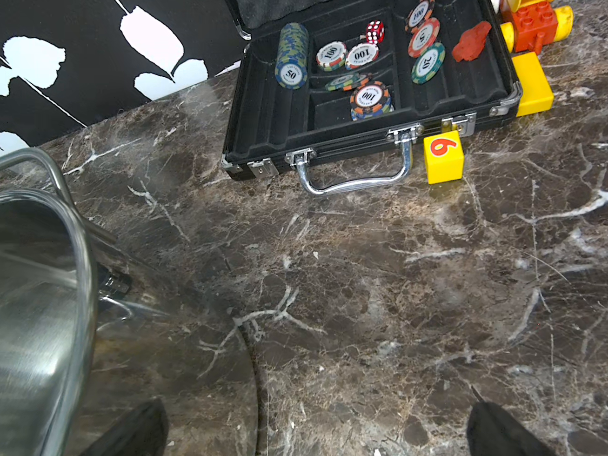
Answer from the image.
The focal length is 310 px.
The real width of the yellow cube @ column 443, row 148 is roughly 30 millimetres.
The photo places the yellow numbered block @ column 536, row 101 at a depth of 259 millimetres.
